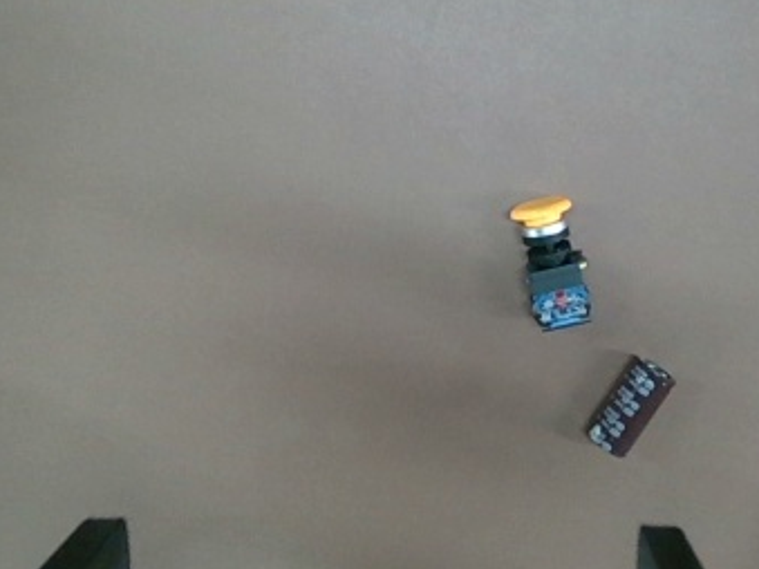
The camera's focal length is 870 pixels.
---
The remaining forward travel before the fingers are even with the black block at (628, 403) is 38.4 centimetres.
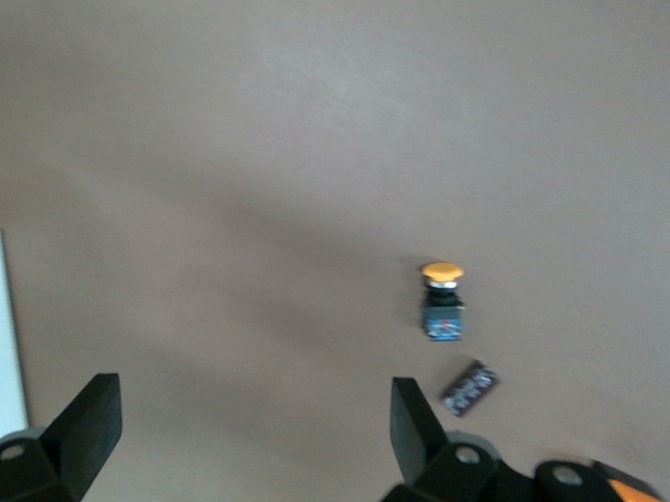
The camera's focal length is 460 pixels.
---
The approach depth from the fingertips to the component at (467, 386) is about 32.7 centimetres.
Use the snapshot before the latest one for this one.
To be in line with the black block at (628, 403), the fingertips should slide 13.0 centimetres right.
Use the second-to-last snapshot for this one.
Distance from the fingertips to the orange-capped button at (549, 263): 39.1 centimetres.
